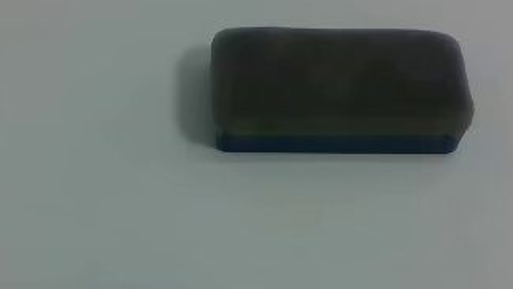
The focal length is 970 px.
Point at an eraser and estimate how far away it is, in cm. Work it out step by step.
Pixel: (293, 91)
Opposite edges: (211, 89), (468, 93)
Size in pixels = sqrt((468 - 211)**2 + (93 - 89)**2) = 257 px
True size ~ 11.1 cm
Depth = focal length * true size / size in pixels = 970 * 11.1 / 257 = 41.9 cm
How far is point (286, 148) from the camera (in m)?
0.423
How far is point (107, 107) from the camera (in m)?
0.437
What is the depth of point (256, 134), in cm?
41.2
